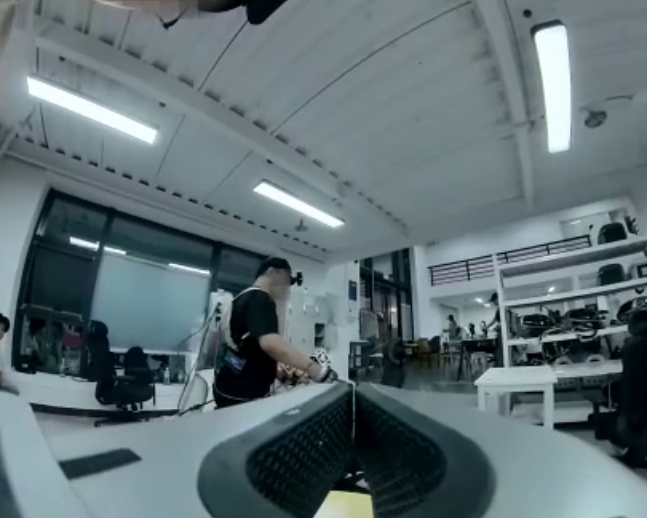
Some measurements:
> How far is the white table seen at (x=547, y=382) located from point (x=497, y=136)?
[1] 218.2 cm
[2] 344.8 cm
1
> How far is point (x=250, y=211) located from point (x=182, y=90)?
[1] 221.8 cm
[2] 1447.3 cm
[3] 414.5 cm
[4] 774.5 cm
1
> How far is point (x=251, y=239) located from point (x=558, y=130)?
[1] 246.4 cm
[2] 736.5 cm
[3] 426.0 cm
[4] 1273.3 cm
3
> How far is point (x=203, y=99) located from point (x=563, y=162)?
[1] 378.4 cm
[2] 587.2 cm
1
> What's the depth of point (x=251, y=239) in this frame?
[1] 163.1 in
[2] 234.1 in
1
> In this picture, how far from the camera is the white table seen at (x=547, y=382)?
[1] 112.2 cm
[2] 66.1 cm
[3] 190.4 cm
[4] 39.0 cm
1
